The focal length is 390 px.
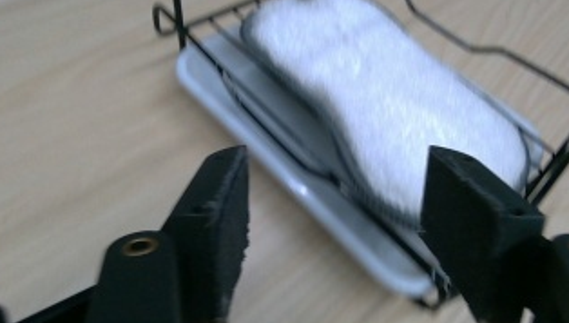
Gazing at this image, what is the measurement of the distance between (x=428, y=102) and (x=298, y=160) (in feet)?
0.238

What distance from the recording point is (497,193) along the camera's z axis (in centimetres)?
7.5

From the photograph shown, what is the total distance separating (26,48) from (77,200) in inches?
4.78

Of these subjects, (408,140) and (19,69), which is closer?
(408,140)

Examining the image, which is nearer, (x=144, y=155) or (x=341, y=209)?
(x=341, y=209)

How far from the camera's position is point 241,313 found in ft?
0.570

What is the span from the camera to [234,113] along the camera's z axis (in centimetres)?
21.3

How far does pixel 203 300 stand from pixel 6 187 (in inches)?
6.79

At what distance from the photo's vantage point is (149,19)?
27.8cm

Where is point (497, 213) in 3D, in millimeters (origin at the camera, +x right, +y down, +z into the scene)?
(38, 9, 69)

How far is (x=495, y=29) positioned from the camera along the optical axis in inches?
12.57

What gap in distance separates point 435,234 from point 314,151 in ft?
0.434

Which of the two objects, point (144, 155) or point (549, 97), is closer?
point (144, 155)

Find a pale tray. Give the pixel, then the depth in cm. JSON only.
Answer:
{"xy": [281, 176], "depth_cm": 19.4}

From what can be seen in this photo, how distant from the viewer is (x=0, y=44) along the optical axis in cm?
25.0

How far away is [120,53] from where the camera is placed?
10.06 inches

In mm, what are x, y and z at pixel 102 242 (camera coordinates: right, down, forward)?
(-83, 37, 185)

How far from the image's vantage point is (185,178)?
20.9cm
